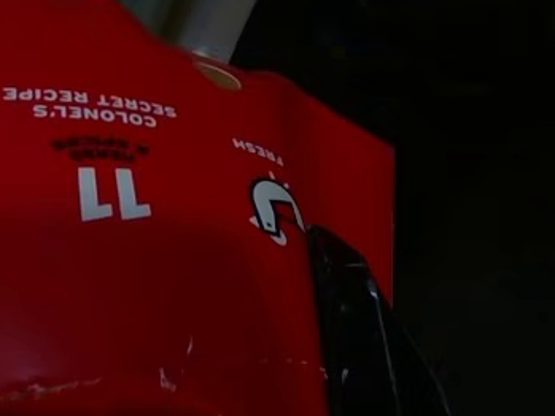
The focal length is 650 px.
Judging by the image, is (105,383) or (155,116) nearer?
(105,383)

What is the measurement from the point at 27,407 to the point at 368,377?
3.6cm

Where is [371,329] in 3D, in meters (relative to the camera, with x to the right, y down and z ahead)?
(0.011, 0.014, 0.079)

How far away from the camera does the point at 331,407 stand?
0.072 m

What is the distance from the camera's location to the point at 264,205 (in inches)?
3.49

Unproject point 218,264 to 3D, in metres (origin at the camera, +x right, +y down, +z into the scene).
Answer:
(-0.007, 0.007, 0.077)

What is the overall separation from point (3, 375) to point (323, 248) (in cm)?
4.4

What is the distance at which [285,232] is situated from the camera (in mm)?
87

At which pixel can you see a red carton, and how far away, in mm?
[85, 253], 71 mm

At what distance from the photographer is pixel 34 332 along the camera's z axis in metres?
0.065

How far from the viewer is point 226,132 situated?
3.80 inches

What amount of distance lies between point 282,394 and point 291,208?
0.099 feet

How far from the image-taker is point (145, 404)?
0.214 feet

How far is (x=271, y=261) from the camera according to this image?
0.082 m

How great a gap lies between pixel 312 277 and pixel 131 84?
1.50 inches

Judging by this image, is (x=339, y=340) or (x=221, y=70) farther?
(x=221, y=70)

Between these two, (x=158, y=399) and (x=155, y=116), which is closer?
(x=158, y=399)

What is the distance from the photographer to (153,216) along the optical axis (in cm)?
7.7
